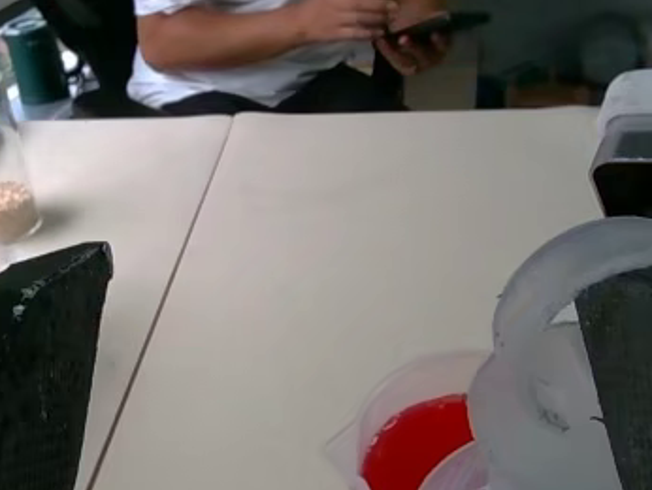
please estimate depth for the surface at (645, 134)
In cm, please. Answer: Roughly 15.5 centimetres from the viewpoint.
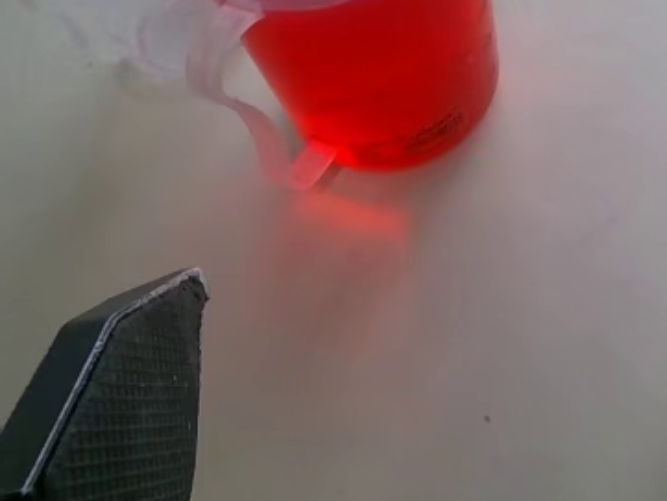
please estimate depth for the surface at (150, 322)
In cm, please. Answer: Roughly 8.6 centimetres from the viewpoint.
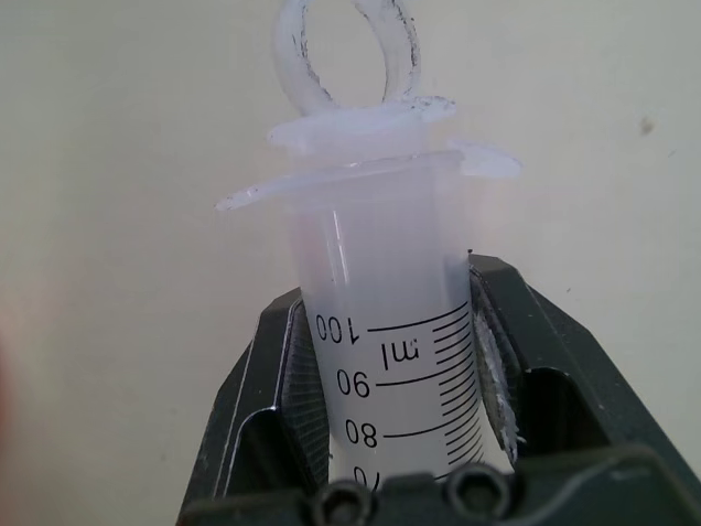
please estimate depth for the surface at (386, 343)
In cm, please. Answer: Roughly 7.6 centimetres from the viewpoint.
